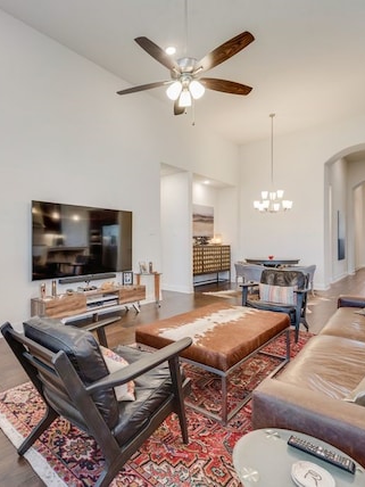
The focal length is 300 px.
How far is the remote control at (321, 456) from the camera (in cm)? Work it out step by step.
Opposite edges: (288, 438), (356, 469)
True span across the line of sight ≈ 22.5 cm
Span in the image = √((356 − 288)² + (469 − 438)²) = 75 px
Depth = focal length × true span / span in the image = 300 × 22.5 / 75 = 90.0 cm
